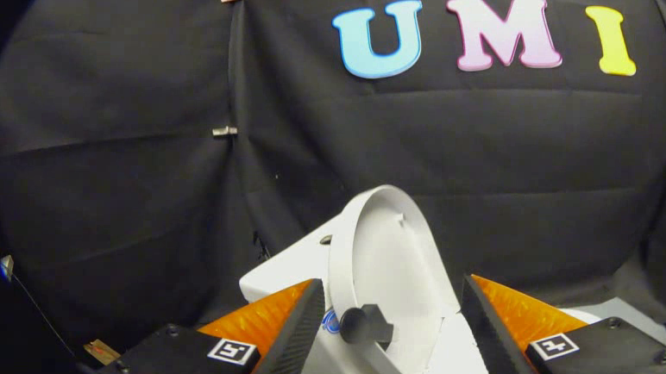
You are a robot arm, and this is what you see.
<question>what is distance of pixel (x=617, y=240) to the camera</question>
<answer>Approximately 60.8 cm.</answer>
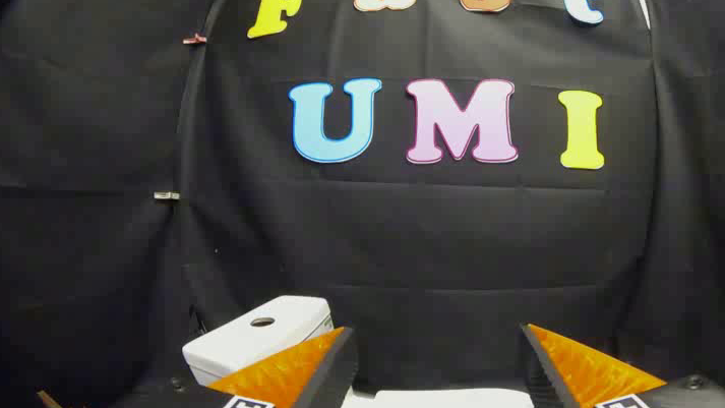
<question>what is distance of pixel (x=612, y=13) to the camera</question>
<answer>Approximately 89.7 cm.</answer>
